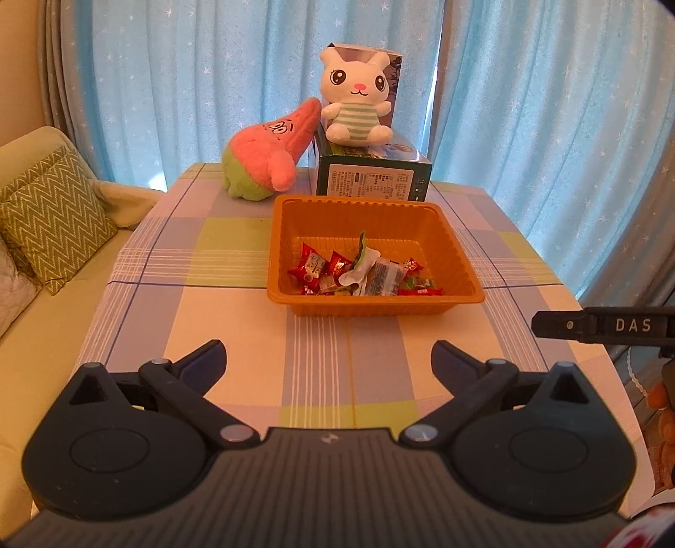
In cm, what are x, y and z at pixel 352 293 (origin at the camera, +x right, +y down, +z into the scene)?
(3.1, 3.5, 41.8)

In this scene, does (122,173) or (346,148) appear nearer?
(346,148)

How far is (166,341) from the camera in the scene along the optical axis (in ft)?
1.116

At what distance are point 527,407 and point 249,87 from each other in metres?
0.915

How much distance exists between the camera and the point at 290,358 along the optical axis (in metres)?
0.351

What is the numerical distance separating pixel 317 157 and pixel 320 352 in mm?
338

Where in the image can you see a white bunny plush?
(356,98)

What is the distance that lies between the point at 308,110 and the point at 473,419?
2.018 feet

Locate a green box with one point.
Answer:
(373,179)

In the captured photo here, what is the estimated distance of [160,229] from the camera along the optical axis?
0.499 meters

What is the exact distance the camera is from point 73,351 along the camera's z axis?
61.7 centimetres

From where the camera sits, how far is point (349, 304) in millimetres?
345

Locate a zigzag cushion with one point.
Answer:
(50, 214)

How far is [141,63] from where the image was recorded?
0.766 metres

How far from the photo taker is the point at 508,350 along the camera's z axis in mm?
379

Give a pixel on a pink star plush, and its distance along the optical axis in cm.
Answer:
(270, 156), 54.5 cm

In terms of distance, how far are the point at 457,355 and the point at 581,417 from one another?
0.203 ft

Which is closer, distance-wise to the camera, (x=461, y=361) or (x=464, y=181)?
(x=461, y=361)

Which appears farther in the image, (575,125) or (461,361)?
(575,125)

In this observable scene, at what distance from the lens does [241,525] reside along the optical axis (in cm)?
3.5

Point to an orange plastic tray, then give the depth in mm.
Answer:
(460, 261), 420 mm

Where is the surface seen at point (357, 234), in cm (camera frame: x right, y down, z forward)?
(4.5, -5.3, 51.6)
